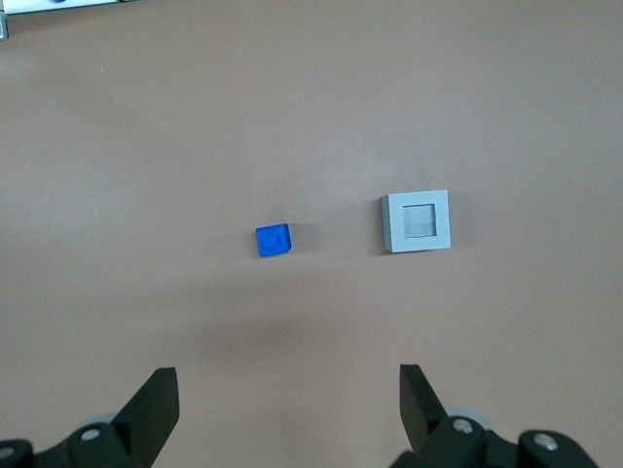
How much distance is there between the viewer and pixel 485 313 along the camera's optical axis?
0.66 metres

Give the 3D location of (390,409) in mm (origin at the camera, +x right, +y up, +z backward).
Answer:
(137, -318, -680)

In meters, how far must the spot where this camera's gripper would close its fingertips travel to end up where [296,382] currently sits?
0.57

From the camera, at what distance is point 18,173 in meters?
0.68

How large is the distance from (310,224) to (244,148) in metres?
0.18

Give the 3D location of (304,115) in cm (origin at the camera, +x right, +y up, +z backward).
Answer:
(-2.0, 20.7, -65.2)

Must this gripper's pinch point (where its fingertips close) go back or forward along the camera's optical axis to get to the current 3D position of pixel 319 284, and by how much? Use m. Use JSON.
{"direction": "forward", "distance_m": 0.515}

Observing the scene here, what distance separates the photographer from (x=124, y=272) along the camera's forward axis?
2.235ft

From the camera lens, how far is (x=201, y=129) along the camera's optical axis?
0.66 m

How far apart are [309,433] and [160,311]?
0.35 metres

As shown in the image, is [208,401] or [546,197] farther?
[208,401]

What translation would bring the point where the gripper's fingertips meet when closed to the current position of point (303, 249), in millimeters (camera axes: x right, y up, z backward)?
(-13, 28, -513)

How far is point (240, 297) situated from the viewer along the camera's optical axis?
2.221ft

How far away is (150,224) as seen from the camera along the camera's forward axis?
0.67 m

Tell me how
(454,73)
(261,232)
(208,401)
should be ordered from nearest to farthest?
(261,232), (454,73), (208,401)

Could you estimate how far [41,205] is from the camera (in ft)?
2.23

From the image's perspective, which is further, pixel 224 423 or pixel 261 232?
pixel 224 423

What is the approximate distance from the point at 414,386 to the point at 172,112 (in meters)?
0.67

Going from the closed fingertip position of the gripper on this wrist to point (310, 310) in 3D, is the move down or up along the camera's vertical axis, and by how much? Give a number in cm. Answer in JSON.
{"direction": "down", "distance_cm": 8.3}

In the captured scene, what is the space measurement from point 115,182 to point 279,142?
0.31 meters

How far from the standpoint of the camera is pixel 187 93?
0.66 metres

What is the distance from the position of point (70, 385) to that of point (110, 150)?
0.45 metres

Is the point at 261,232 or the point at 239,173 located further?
the point at 239,173

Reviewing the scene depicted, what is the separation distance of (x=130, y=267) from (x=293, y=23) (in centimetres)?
51.9

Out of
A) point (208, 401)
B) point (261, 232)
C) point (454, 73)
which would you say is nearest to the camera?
point (261, 232)

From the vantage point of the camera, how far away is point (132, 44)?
654 millimetres

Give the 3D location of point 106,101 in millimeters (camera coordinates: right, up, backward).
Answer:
(-373, 236, -662)
